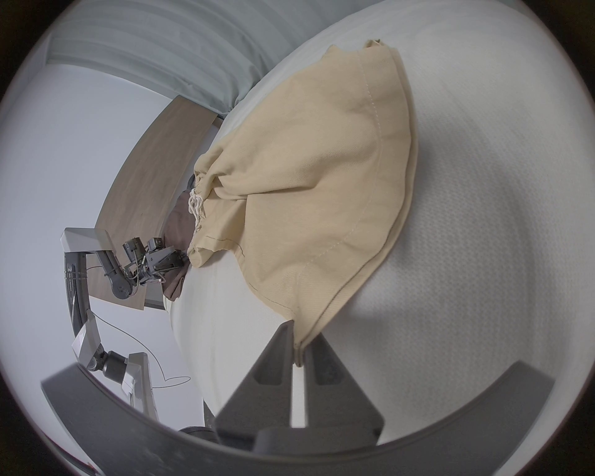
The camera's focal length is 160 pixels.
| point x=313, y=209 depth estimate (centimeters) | 10.6 |
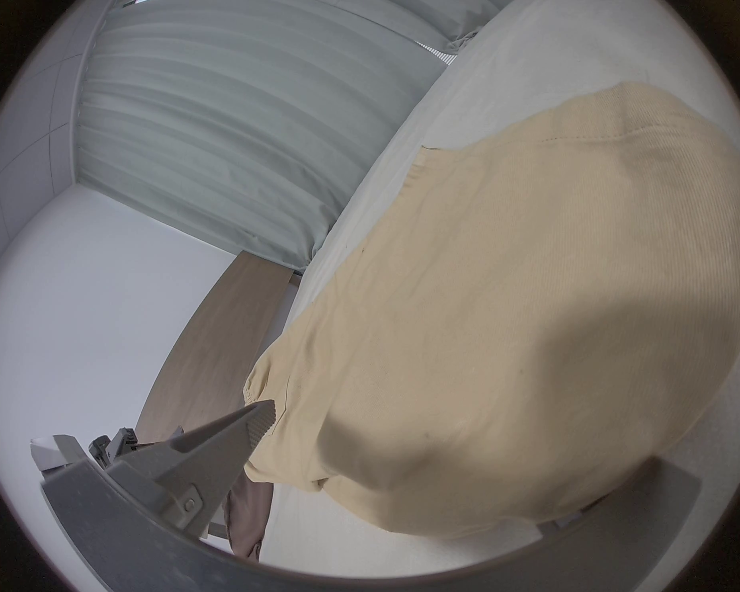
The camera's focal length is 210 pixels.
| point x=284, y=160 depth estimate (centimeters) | 92.1 |
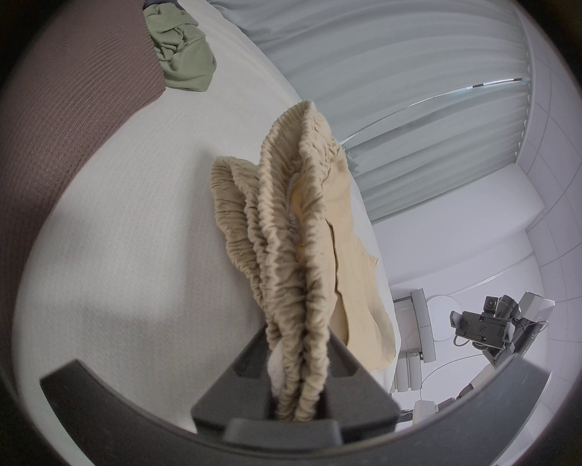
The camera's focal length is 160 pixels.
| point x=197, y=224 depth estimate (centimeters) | 8.3 |
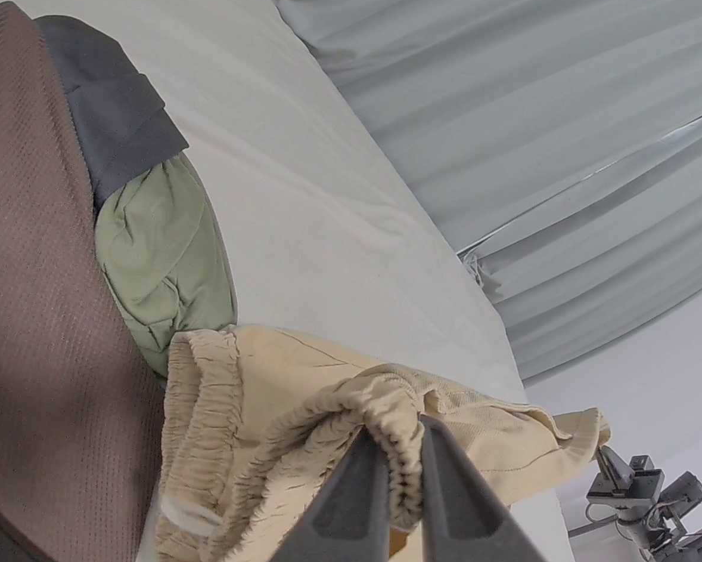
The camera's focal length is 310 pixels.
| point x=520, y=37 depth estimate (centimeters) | 72.7 |
